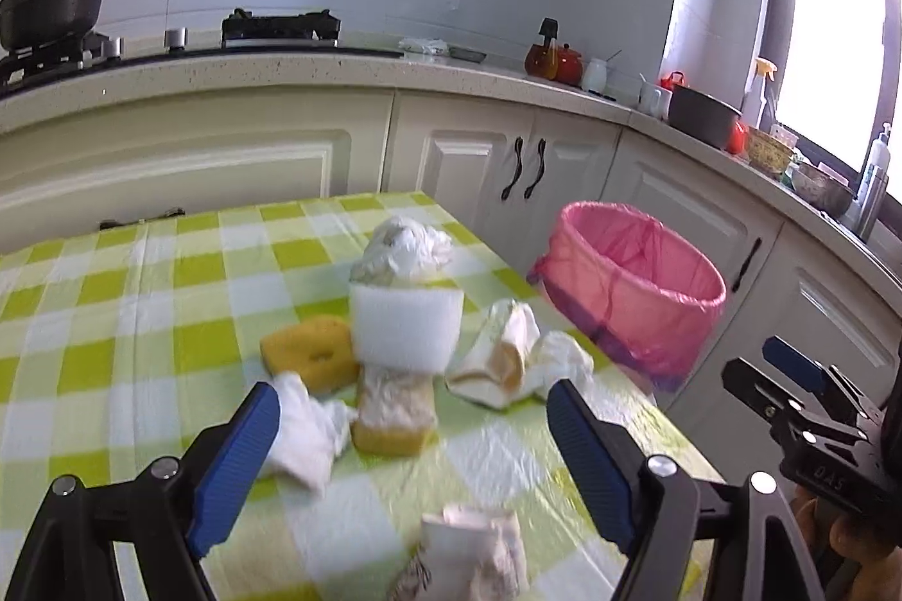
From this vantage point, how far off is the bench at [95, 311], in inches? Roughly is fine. 11 inches
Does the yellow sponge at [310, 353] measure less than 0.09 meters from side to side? yes
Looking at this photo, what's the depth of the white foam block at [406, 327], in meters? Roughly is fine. 0.26 meters
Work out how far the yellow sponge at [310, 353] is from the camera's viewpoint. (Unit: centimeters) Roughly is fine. 27 centimeters
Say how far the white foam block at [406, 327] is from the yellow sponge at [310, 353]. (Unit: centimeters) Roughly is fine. 7 centimeters
